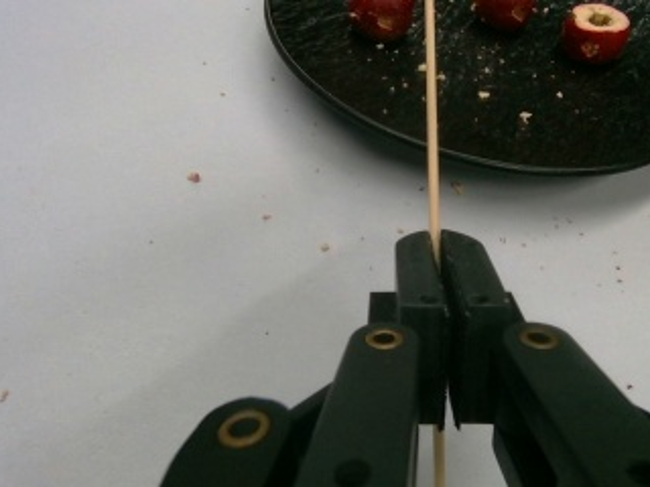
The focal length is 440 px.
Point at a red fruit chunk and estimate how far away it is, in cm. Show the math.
Location: (594, 35)
Edges: (563, 34), (628, 34)
Size in pixels = 628 - 563 = 65 px
True size ≈ 2.8 cm
Depth = focal length * true size / size in pixels = 440 * 2.8 / 65 = 19.0 cm
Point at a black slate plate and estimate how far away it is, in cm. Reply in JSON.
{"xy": [618, 114], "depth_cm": 18.5}
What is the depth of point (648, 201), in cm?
17.7
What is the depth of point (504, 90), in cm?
19.3
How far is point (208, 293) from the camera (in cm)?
13.5
